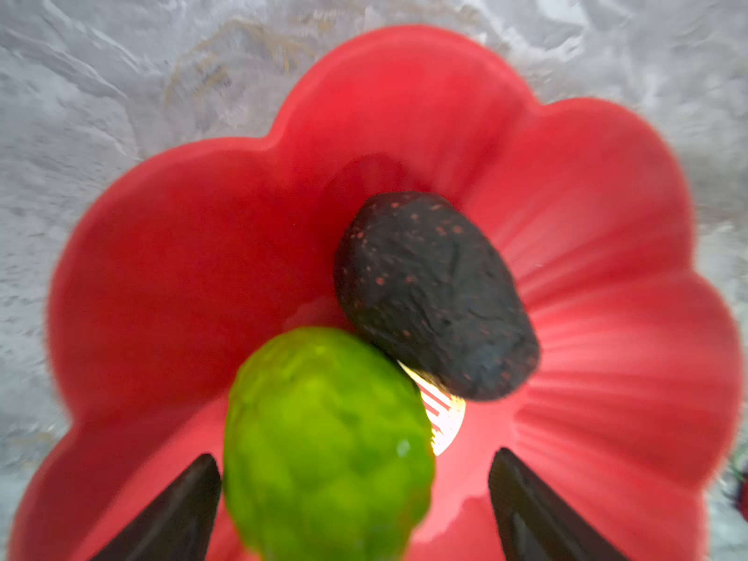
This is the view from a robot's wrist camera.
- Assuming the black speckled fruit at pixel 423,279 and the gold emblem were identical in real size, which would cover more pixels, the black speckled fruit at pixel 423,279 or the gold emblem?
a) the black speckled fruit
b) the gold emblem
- a) the black speckled fruit
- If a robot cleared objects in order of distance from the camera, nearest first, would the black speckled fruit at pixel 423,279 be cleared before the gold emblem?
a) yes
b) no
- a) yes
